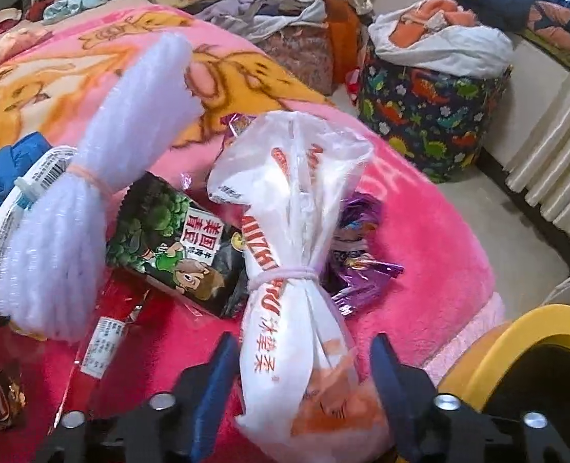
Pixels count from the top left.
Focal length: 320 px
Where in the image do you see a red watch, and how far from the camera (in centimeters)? This image doesn't seem to have a red watch in it.
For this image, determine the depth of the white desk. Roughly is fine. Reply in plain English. I can't see the white desk here.
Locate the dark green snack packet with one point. (x=173, y=244)
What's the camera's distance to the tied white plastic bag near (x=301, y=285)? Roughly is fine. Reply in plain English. From where the picture was taken, the tied white plastic bag near (x=301, y=285) is about 11 cm away.
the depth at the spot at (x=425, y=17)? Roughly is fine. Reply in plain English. The spot at (x=425, y=17) lies at roughly 76 cm from the camera.
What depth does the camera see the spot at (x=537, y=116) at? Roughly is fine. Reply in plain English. From the look of it, the spot at (x=537, y=116) is 86 cm from the camera.
